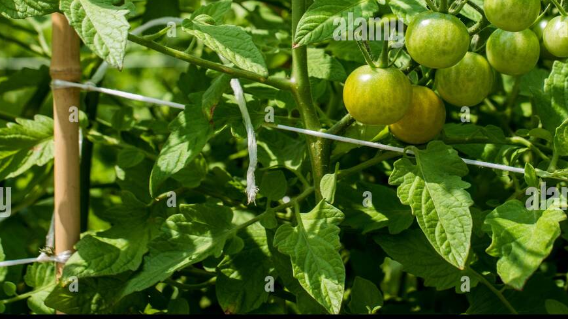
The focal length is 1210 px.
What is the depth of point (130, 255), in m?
0.557
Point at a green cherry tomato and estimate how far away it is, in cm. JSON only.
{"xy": [377, 95], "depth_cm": 52.3}
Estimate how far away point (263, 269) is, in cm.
56.7
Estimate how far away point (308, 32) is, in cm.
53.0
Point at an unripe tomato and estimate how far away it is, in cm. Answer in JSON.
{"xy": [420, 118], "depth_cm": 54.8}
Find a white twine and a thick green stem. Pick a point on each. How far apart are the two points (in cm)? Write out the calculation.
White twine: pixel (249, 139), depth ≈ 54.7 cm
Thick green stem: pixel (211, 64), depth ≈ 54.8 cm
Difference in the image plane ≈ 3.8 cm
Depth difference = 54.8 − 54.7 = 0.1 cm
Distance = √(difference in the image plane² + depth difference²) = √(3.8² + 0.1²) = 3.8 cm
